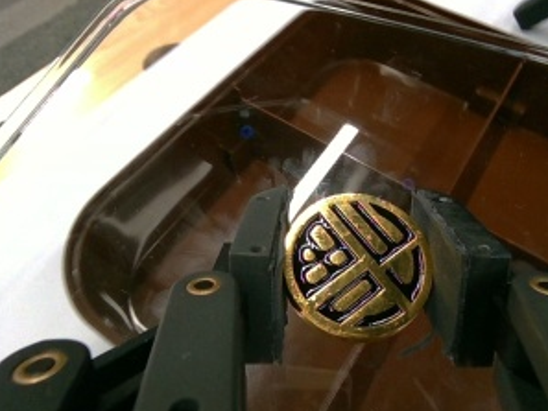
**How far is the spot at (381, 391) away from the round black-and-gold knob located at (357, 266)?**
14.0 centimeters

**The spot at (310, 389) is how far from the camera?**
19.5 centimeters

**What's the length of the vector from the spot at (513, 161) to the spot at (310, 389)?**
19.3 centimeters

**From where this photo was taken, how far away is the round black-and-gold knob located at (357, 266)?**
8.2 centimeters

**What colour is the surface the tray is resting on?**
White

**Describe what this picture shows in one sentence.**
A dark robot gripper holds a round, patterned gold and black piece above a shiny brown tray with dividers, which sits on a white surface.

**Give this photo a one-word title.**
Grasp

